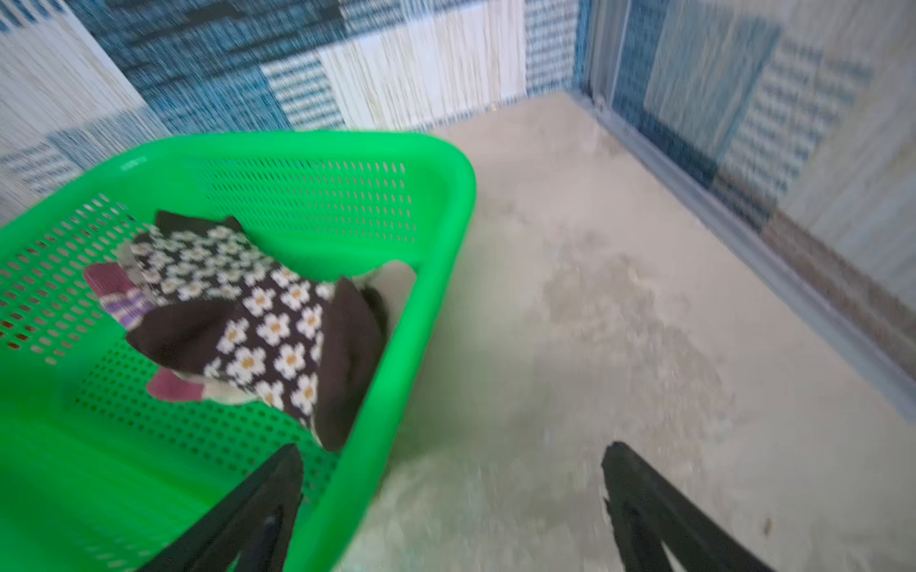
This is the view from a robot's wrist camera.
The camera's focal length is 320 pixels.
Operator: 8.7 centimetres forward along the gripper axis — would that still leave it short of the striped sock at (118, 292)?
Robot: Yep
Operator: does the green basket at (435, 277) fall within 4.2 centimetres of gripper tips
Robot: Nope
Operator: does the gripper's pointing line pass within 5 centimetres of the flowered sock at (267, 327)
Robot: Nope
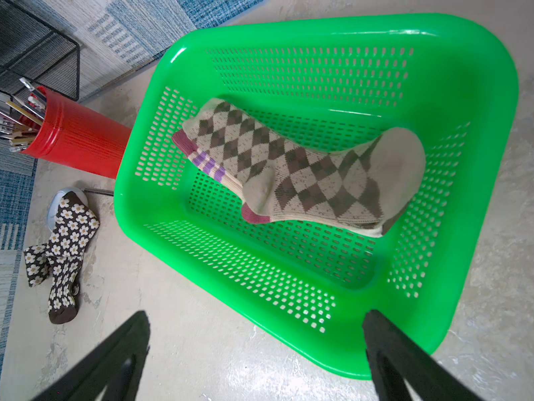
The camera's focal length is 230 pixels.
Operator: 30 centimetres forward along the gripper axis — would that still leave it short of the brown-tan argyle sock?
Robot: Nope
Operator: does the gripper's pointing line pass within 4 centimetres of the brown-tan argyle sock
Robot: Nope
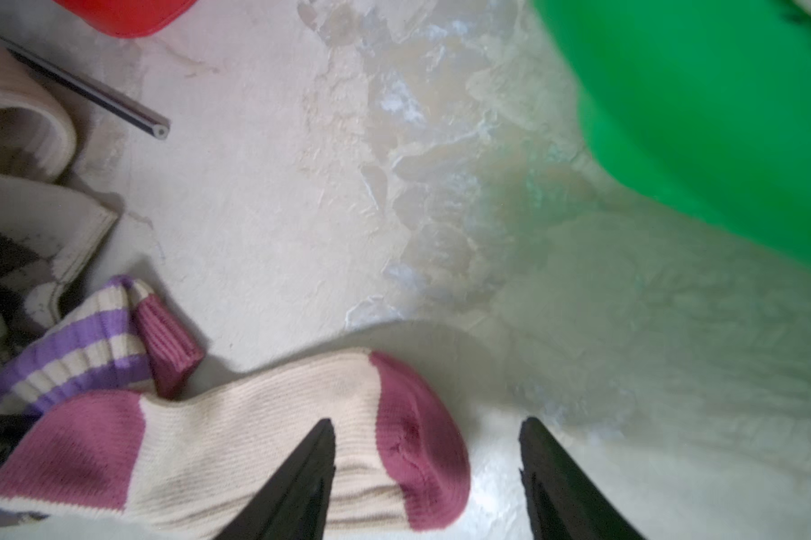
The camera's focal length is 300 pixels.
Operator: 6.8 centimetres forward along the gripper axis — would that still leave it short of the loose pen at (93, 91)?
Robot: Yep
